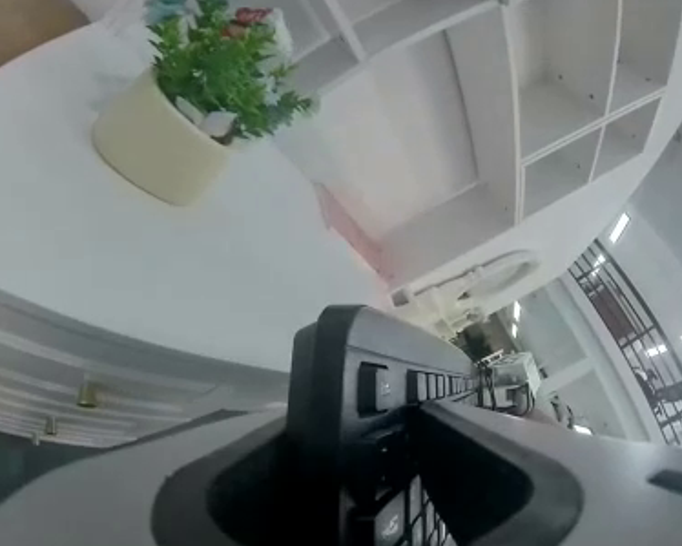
> I wonder if the surface at x=495, y=468 is further away from the camera than the surface at x=392, y=408.
[A] No
[B] Yes
A
> Distance of the surface at x=338, y=61 relative to the surface at x=484, y=493?
[A] 11 in
[B] 3 in
[C] 20 in
[D] 6 in
C
> Can you tell how far the surface at x=292, y=430 is from the camera?
[A] 3 in
[B] 7 in
A
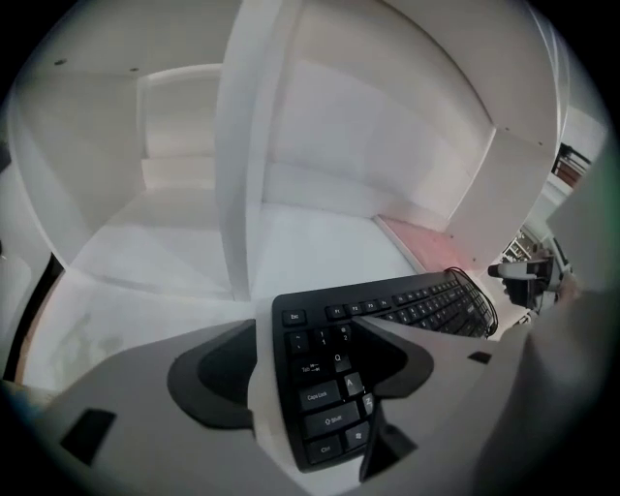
> I wonder if the surface at x=339, y=150 is further away from the camera than the surface at x=255, y=301.
[A] No
[B] Yes
B
> Distance of the surface at x=204, y=132 relative to the surface at x=300, y=281?
[A] 13 in
[B] 22 in
[C] 8 in
A
> Can you tell how far the surface at x=300, y=281 is from the camera?
[A] 7 in
[B] 14 in
A
